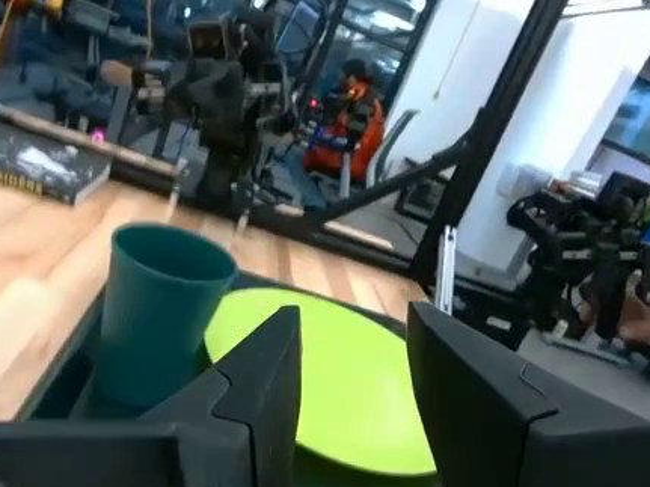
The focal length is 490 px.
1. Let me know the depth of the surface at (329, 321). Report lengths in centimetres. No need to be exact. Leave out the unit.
53
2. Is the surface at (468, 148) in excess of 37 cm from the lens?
Yes.
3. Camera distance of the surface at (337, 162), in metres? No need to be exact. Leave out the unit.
3.23
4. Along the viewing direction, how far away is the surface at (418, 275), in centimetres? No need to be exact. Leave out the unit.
84
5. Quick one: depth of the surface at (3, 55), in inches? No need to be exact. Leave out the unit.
142
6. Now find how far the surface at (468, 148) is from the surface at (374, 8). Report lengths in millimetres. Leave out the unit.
4314
